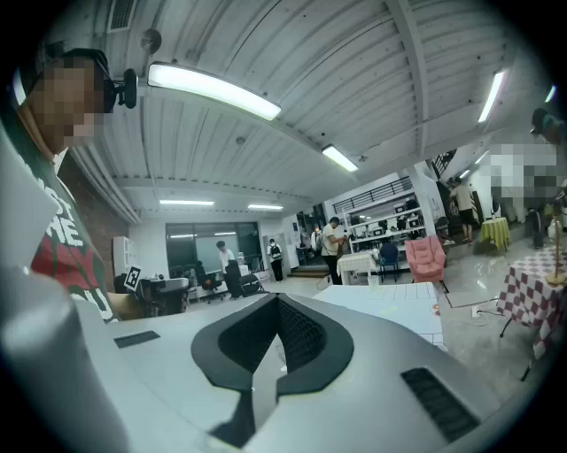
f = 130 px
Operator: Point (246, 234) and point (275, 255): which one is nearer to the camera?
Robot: point (275, 255)
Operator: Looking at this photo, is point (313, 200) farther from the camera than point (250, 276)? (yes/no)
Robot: Yes.
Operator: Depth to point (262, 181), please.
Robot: Depth: 3.24 meters.
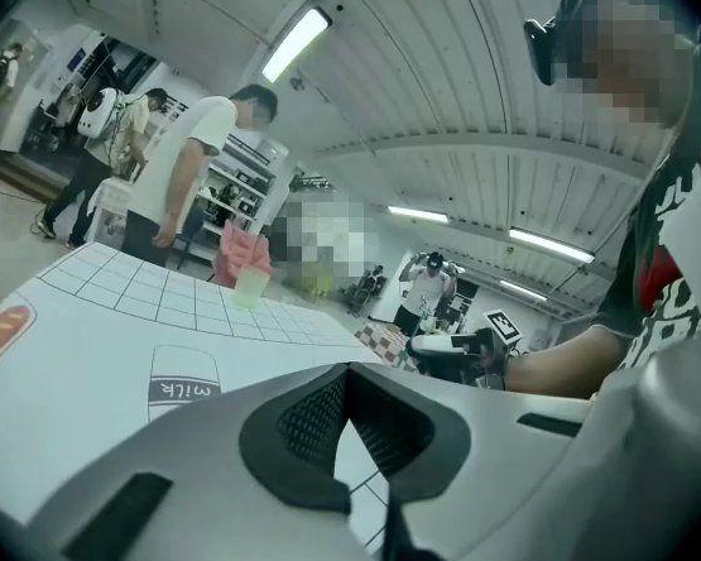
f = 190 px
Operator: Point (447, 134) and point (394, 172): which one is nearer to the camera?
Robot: point (447, 134)
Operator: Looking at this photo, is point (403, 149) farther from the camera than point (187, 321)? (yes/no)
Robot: Yes.
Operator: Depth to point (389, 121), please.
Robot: Depth: 1.99 meters.
